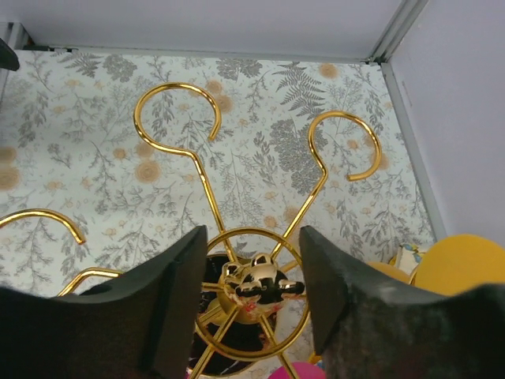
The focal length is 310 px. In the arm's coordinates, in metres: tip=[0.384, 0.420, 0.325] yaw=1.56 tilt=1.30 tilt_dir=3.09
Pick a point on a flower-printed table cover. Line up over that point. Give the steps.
Flower-printed table cover: at (76, 159)
Going straight down, the gripper lands at: (221, 296)
Error right in the picture ≈ -0.236 m
Error up in the picture ≈ 0.196 m
Picture right, in the arm's axes = (cos(yaw), sin(yaw)) = (cos(1.56), sin(1.56)) = (0.011, 1.000)
Picture up, in the arm's axes = (-sin(yaw), cos(yaw)) = (-1.000, 0.011)
Move = error right · picture right + error up · picture up = -0.236 · (0.011, 1.000) + 0.196 · (-1.000, 0.011) = (-0.199, -0.234) m
New position = tip + move = (0.384, 0.420) + (-0.199, -0.234) = (0.185, 0.186) m
Distance to move = √((-0.199)² + (-0.234)²) = 0.307 m
Lined up before the move (within 0.02 m)? 0.307 ≥ 0.02, so no
